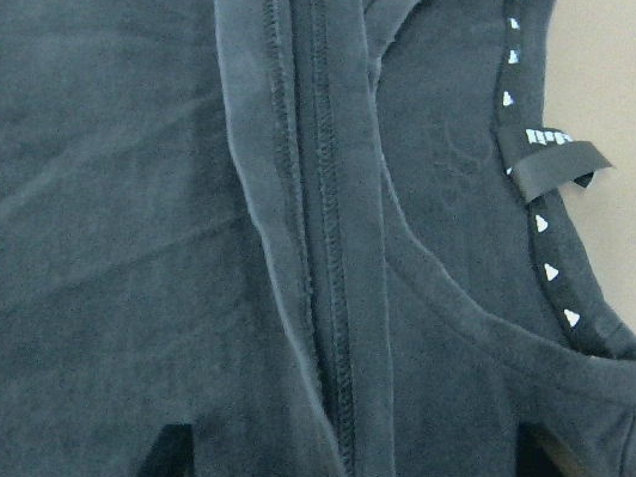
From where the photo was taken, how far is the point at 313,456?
15.6 centimetres

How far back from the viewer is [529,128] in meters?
0.230

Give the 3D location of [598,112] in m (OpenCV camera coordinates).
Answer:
(0.135, -0.060, 0.267)

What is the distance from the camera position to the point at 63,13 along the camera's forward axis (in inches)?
7.74

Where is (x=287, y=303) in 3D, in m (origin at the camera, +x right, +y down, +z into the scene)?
(-0.009, 0.019, 0.167)

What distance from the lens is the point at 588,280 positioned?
0.203m

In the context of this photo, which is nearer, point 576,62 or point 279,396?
point 279,396

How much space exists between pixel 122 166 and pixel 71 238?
0.029 m

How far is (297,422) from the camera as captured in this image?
159 mm

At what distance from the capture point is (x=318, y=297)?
16.9cm

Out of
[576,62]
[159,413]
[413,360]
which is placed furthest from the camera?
[576,62]

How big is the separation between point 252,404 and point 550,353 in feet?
0.325

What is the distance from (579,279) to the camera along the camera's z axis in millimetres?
203

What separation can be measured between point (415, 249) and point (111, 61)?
0.412 ft

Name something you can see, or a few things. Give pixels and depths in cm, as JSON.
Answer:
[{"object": "stitched hem strip", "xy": [310, 187], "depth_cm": 18.0}]

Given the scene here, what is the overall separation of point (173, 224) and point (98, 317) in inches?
1.42

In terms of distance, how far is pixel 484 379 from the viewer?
0.594 feet

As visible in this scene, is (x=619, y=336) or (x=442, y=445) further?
(x=619, y=336)
